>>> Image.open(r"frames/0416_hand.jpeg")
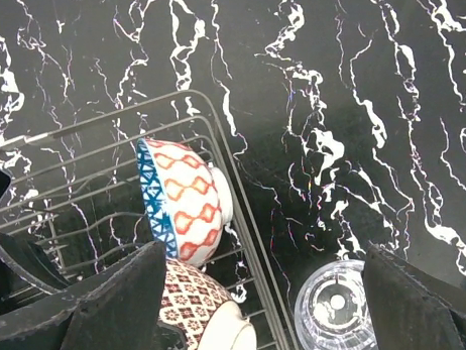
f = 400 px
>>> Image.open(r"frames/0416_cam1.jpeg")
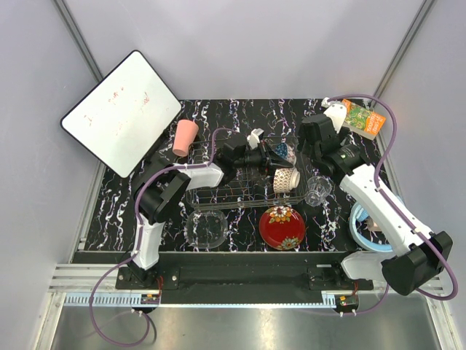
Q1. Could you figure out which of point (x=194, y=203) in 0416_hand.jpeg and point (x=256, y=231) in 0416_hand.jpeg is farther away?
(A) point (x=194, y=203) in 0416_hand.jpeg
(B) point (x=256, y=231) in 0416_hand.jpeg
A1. B

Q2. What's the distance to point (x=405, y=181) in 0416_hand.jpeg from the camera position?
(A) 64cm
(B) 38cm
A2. B

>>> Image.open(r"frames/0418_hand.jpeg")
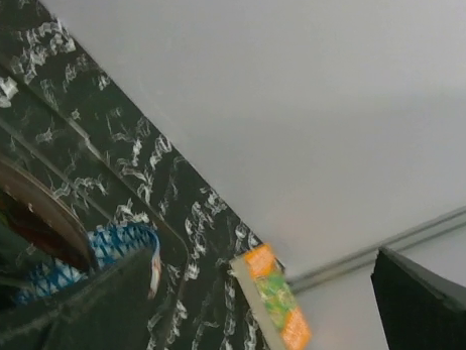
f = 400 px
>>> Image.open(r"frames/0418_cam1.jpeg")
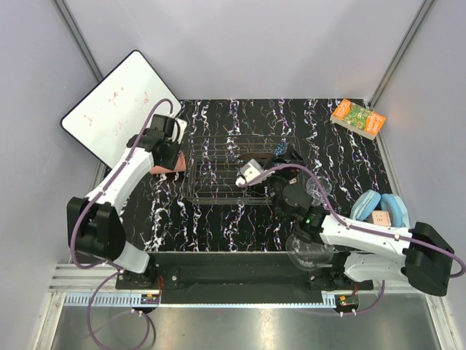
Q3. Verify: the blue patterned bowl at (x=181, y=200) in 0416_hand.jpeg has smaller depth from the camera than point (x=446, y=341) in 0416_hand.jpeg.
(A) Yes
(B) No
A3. B

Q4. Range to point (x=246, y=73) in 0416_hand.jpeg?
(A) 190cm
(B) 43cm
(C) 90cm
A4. B

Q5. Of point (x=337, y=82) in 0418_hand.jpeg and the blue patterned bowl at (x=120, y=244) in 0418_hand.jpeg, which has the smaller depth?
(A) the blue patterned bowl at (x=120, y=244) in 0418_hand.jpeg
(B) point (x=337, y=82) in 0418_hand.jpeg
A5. A

